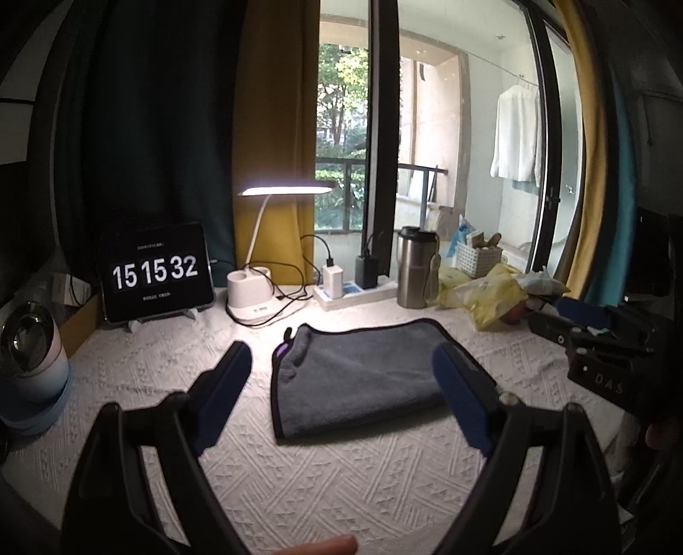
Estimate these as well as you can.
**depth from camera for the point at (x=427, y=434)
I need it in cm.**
24.9

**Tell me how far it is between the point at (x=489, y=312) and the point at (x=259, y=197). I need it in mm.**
485

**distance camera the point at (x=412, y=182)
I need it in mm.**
2384

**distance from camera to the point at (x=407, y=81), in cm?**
217.6

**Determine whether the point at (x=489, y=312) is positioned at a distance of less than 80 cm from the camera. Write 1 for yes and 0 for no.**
1

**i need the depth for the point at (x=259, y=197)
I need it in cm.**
47.0

